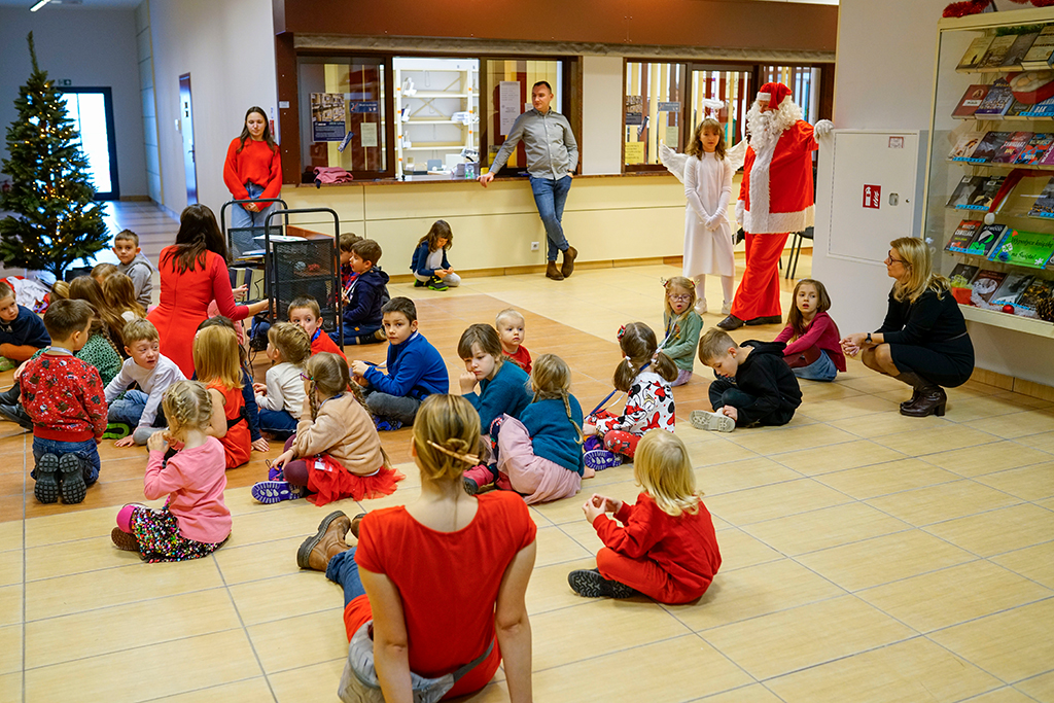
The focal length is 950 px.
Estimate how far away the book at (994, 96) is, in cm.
578.5
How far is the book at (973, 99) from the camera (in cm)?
593.8
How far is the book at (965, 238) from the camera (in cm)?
606.2
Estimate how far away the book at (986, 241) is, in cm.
592.6
